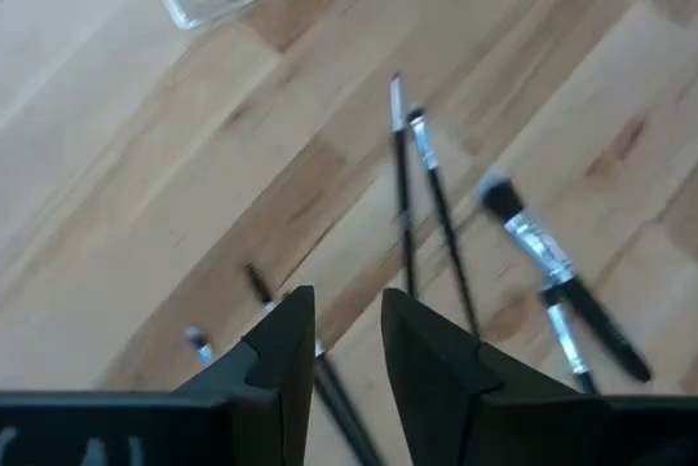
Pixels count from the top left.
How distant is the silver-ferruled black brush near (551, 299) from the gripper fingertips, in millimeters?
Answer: 177 millimeters
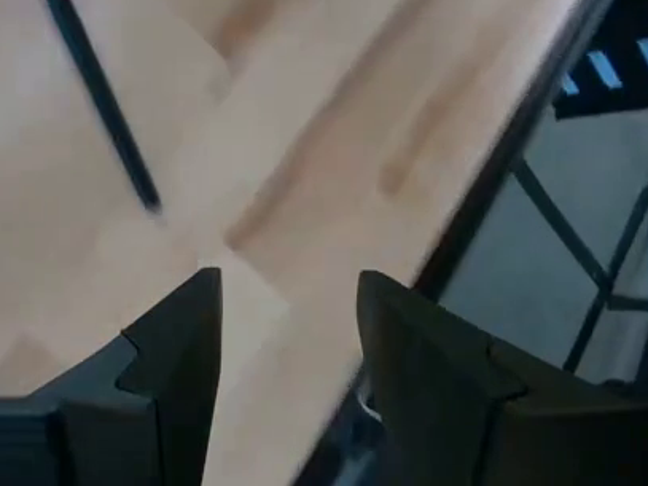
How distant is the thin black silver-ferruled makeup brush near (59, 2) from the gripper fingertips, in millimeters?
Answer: 132 millimeters
